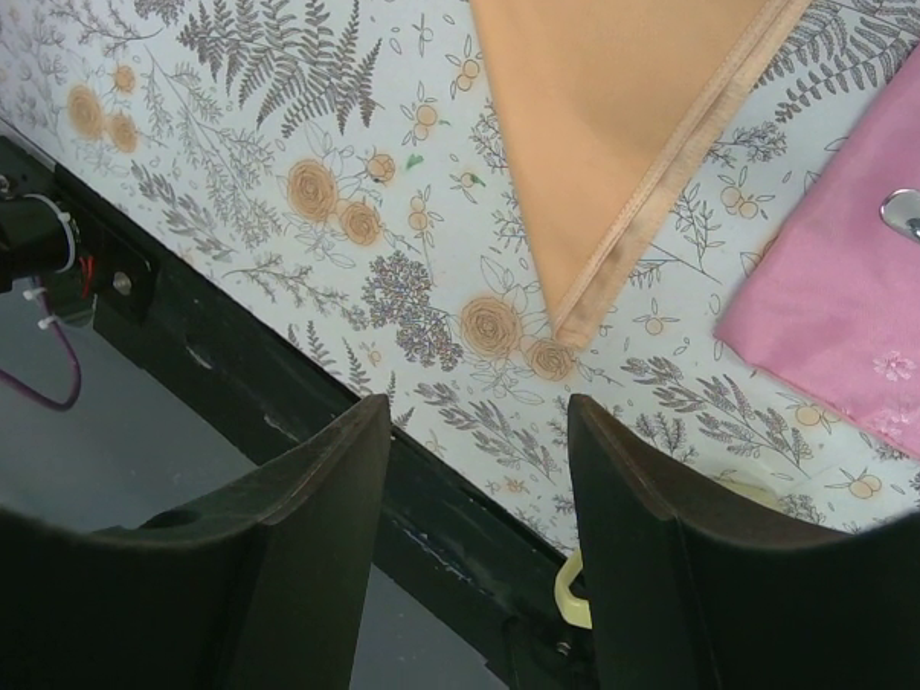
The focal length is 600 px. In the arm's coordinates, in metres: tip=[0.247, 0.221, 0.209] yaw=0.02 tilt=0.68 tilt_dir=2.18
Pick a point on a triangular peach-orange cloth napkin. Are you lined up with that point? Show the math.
Triangular peach-orange cloth napkin: pixel (623, 60)
Where the gripper would land if lowered straight down: (633, 262)
Error right in the picture ≈ -0.011 m
Error up in the picture ≈ 0.098 m
Picture right, in the arm's axes = (cos(yaw), sin(yaw)) = (cos(0.02), sin(0.02)) = (1.000, 0.020)
Picture up, in the arm's axes = (-sin(yaw), cos(yaw)) = (-0.020, 1.000)
Move = error right × picture right + error up × picture up = -0.011 × (1.000, 0.020) + 0.098 × (-0.020, 1.000) = (-0.013, 0.098) m
Goal = tip + move = (0.247, 0.221) + (-0.013, 0.098) = (0.234, 0.319) m
Distance to move = √((-0.013)² + 0.098²) = 0.099 m
Lined up (within 0.02 m)? 0.099 ≥ 0.02, so no
